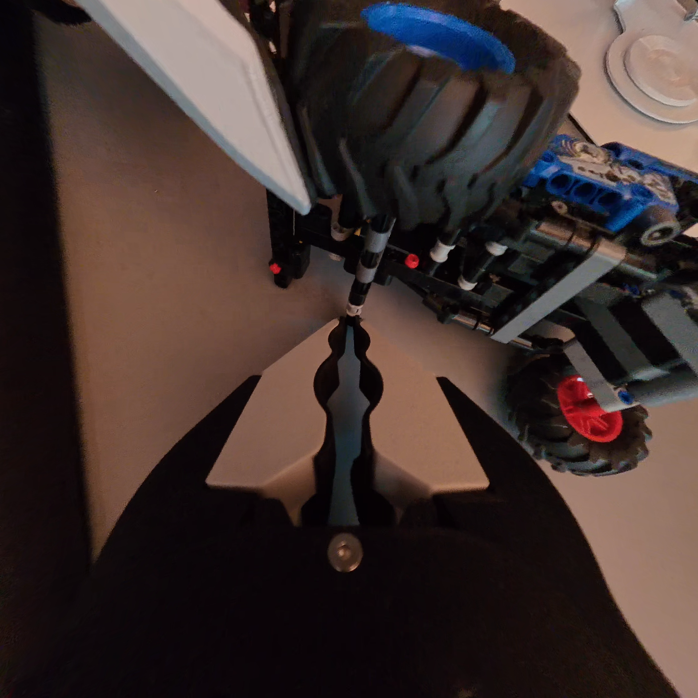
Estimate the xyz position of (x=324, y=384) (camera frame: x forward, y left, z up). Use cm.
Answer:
(9.9, 0.8, -1.2)

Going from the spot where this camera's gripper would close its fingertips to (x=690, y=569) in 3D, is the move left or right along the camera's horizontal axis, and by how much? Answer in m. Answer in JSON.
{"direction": "right", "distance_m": 0.169}

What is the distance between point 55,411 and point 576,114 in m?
0.347

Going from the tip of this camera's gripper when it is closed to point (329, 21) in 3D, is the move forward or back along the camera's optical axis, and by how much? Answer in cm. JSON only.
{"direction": "back", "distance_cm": 10.9}

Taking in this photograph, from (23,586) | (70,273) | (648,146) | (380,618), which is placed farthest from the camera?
(648,146)

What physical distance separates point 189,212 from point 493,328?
0.544 ft

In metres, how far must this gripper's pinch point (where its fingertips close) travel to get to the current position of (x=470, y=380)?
0.072

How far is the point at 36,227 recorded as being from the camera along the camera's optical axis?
0.453 feet

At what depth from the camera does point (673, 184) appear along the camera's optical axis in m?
0.087

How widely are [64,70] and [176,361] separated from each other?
18.8cm

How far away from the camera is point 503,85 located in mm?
44

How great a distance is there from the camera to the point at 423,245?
0.364 ft

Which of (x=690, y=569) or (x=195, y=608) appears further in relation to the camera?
(x=690, y=569)

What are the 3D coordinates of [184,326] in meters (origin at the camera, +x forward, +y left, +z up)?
(0.146, 0.082, 0.011)

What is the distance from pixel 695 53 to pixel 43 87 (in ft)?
1.486

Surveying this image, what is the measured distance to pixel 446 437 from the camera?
0.246 feet

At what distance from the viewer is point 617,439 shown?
12.3cm

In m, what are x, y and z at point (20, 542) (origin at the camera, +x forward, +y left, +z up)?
(0.105, 0.118, -0.069)

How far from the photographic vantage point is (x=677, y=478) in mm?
156

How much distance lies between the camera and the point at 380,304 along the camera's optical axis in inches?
6.32

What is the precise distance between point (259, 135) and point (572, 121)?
0.843 ft

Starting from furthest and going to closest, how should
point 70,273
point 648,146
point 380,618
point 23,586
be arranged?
point 648,146
point 70,273
point 23,586
point 380,618

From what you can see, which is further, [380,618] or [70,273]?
[70,273]

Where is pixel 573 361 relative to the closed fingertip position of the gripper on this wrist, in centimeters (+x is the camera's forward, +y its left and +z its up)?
(-3.8, -8.7, -2.0)

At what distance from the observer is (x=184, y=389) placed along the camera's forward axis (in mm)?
139

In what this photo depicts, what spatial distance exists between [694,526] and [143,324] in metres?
0.298

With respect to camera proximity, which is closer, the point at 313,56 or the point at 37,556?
the point at 313,56
